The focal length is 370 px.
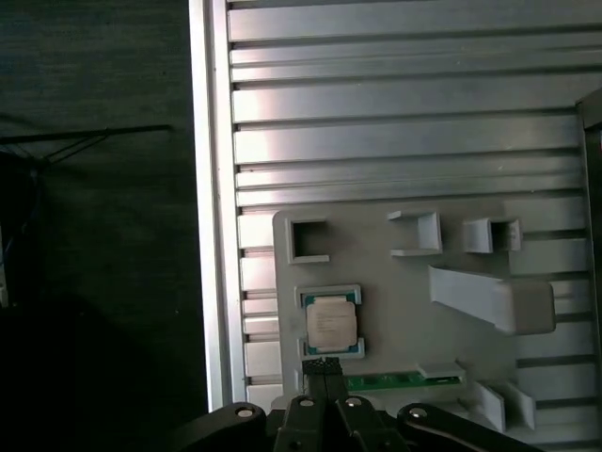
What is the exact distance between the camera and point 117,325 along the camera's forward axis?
3.897 ft

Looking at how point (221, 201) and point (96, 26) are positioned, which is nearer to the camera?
point (221, 201)

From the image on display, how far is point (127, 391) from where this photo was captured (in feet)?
3.910

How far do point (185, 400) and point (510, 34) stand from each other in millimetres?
1256

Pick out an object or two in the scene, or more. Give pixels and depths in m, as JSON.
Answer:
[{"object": "thin green memory stick", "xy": [395, 380], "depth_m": 0.328}]

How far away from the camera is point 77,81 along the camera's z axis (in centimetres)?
122.7

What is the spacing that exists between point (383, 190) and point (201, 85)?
20.0cm

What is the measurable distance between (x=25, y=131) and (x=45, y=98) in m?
0.126

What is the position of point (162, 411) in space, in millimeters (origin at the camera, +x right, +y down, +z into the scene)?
(-443, 588, 1197)

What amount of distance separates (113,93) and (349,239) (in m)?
1.192

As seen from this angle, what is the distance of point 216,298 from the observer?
35.0 cm

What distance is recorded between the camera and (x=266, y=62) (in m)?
0.358

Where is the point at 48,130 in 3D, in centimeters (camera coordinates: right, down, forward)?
(-82.5, -32.7, 121.6)

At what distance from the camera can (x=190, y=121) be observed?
1220 millimetres

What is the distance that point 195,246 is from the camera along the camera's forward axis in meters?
1.201

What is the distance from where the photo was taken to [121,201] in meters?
1.204

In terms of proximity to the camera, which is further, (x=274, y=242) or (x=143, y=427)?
(x=143, y=427)
